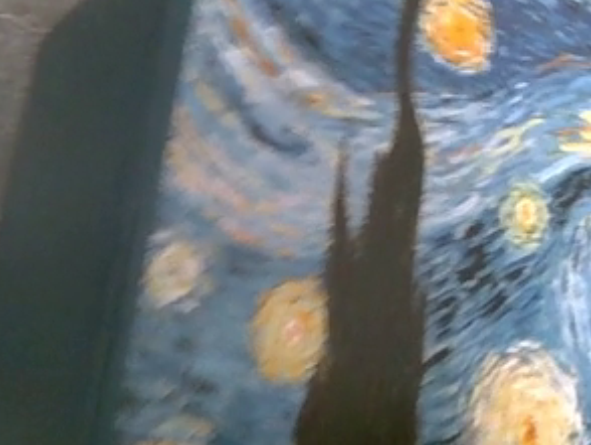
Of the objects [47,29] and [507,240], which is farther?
[47,29]

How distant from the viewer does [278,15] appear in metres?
0.091

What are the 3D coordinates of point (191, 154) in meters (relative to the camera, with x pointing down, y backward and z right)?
(-0.007, -0.084, -0.011)

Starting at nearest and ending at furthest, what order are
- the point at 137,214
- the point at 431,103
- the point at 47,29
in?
the point at 137,214 → the point at 431,103 → the point at 47,29

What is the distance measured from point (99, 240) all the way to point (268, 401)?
0.026 metres

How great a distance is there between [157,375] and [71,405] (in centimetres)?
1.0

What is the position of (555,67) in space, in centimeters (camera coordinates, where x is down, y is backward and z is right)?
(-2.3, -11.7, 3.8)

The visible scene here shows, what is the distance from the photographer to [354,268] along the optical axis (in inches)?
3.71

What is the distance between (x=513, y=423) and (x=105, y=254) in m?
0.059

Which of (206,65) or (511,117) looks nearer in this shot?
(206,65)

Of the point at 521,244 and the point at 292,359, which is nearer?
the point at 292,359

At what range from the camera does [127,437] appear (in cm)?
7.8

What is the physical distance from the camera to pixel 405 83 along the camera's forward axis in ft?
0.329

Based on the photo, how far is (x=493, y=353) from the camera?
4.18 inches

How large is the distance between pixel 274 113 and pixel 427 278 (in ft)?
0.096

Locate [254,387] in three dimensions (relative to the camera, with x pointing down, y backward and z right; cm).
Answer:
(1.8, -8.6, -0.5)

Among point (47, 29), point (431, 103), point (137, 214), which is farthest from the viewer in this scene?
point (47, 29)

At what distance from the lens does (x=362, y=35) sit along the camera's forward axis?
0.319 feet

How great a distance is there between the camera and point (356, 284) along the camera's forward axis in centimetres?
9.4

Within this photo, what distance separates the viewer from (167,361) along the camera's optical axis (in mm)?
81

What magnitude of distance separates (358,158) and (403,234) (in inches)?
0.44

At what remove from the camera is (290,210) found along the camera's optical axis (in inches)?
3.54

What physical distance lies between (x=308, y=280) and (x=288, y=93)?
21mm
